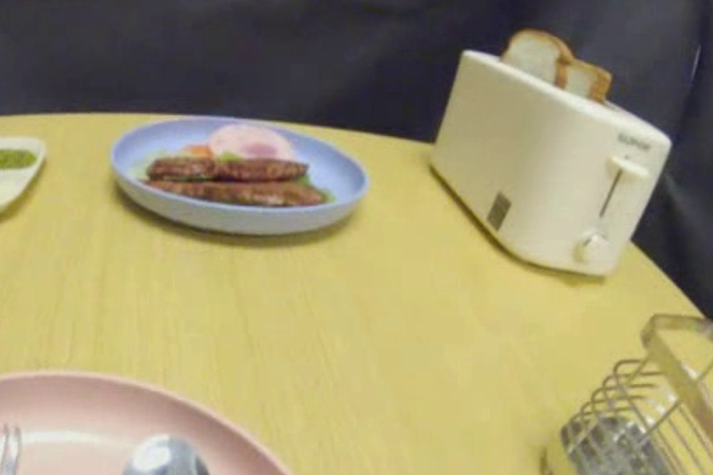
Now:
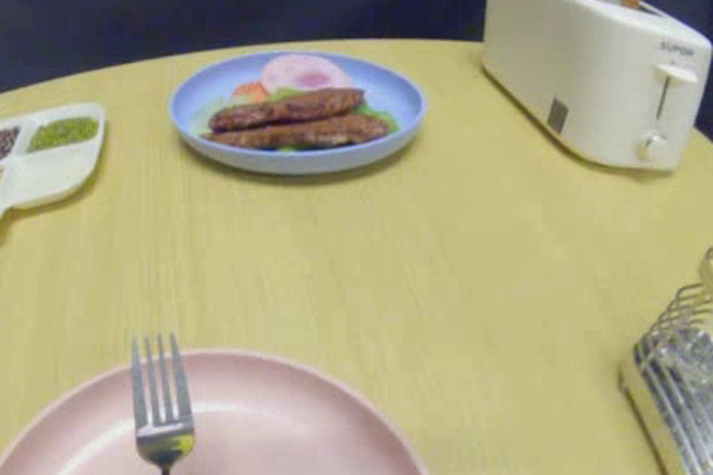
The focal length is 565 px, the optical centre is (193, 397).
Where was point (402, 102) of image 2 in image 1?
[344, 180]
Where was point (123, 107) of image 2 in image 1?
[65, 147]
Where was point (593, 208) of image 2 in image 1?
[520, 301]
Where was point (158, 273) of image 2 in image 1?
[58, 302]
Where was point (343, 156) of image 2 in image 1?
[275, 218]
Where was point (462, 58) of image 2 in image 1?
[410, 155]
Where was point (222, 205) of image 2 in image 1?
[141, 249]
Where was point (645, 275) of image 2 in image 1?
[570, 366]
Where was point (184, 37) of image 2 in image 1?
[144, 101]
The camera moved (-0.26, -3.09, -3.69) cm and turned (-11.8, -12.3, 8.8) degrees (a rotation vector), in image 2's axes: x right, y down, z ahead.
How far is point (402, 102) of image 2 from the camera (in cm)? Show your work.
In image 1: (344, 180)
Lens distortion: too large to triangulate
Estimated depth ~ 38.5 cm
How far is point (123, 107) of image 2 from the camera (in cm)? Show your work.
In image 1: (65, 147)
Lens distortion: too large to triangulate
Estimated depth ~ 46.3 cm
